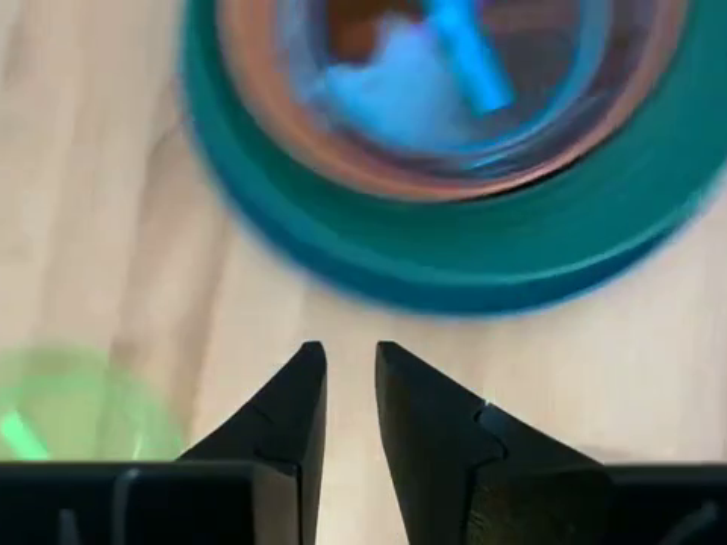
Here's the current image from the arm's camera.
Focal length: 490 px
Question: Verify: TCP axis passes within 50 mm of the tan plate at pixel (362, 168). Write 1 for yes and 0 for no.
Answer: 1

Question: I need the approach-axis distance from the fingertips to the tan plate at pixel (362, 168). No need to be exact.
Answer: 11 cm or so.

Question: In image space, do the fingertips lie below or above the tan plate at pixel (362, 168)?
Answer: The fingertips appear below the tan plate at pixel (362, 168) in the frame.

